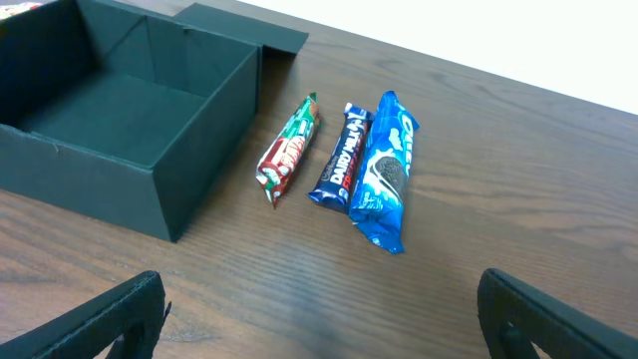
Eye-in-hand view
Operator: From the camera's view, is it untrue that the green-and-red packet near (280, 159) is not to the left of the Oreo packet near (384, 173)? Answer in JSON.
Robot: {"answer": "yes"}
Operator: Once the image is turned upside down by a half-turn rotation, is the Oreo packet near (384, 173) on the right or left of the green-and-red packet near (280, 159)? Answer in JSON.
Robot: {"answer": "left"}
